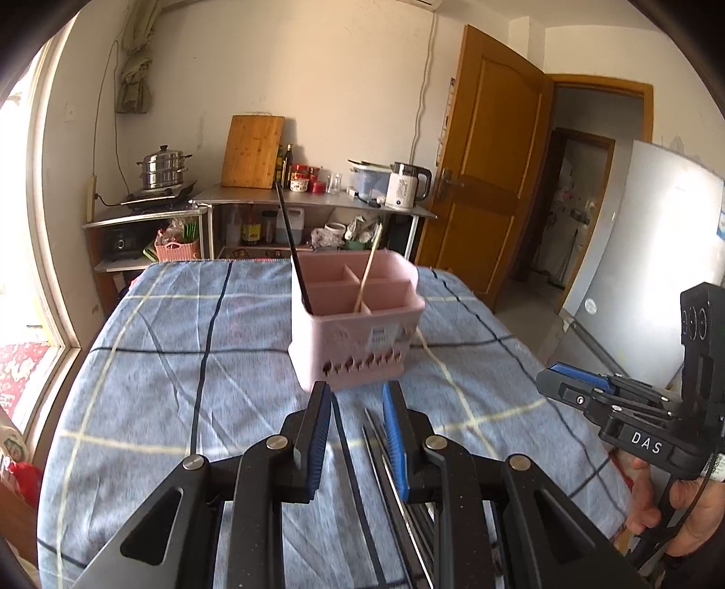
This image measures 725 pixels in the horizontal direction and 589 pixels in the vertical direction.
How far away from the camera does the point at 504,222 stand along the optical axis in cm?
159.3

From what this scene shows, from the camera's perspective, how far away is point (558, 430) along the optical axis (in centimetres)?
31.1

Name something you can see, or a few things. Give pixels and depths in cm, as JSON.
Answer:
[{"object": "blue checked cloth", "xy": [181, 372], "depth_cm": 30.4}, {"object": "light wooden chopstick", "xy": [367, 271], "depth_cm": 32.0}, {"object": "wooden door", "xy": [490, 159], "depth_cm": 131.1}, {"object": "metal shelf", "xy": [313, 200], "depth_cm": 125.7}, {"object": "pink divided utensil holder", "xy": [358, 317], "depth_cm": 29.0}, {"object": "black chopstick", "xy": [389, 513], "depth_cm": 21.5}]

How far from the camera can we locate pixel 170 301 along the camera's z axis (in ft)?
1.388

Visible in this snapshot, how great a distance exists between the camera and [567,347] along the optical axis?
0.860m

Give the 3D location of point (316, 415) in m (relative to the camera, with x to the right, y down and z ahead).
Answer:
(-0.015, 0.035, 0.094)

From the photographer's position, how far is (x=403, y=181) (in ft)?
3.978

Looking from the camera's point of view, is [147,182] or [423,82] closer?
[147,182]

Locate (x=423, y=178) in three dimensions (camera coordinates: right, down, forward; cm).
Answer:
(32.0, -69.4, 124.9)

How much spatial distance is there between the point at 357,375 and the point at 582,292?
2875 millimetres

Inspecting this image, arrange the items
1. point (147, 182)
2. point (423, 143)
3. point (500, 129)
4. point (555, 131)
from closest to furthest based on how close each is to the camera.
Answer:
point (147, 182)
point (500, 129)
point (423, 143)
point (555, 131)

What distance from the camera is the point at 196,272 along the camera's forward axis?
0.511 meters

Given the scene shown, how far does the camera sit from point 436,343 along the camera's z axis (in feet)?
1.478

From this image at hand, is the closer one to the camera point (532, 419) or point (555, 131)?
point (532, 419)

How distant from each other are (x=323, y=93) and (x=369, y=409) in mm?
1677

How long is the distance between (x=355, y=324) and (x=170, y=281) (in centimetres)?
42.8

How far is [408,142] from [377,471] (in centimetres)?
180.3

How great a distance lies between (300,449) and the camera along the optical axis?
7.7 centimetres
